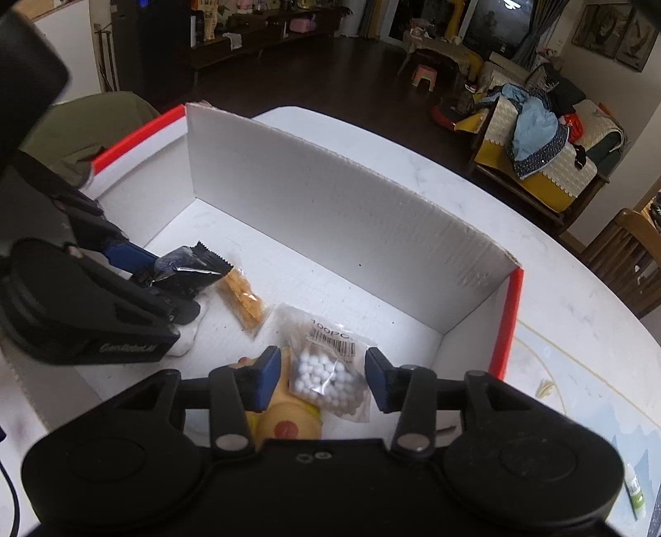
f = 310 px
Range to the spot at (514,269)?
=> 6.5 in.
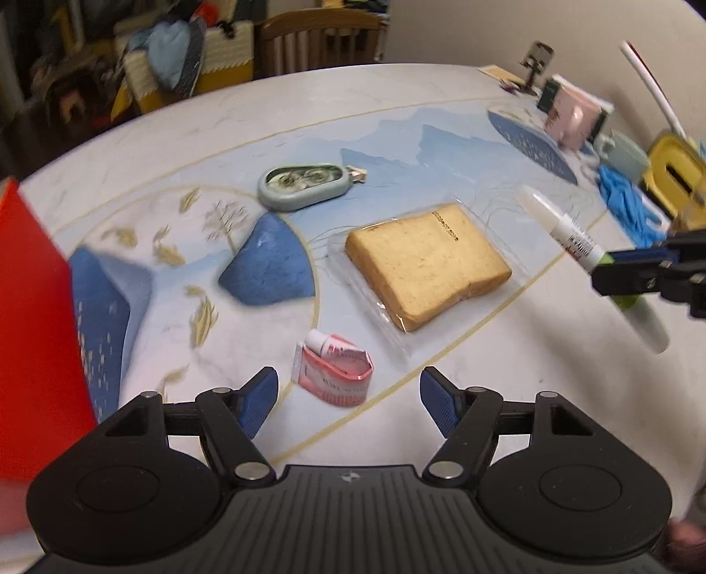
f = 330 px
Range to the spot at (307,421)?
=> 7.2 in.
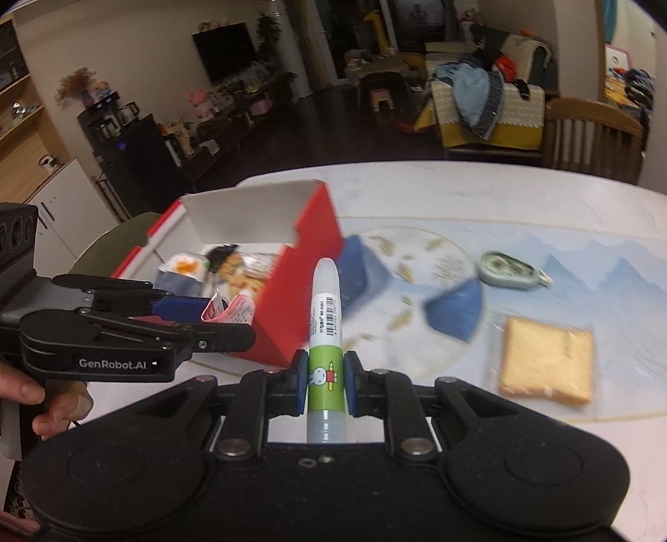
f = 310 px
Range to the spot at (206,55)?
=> 99.6 in.
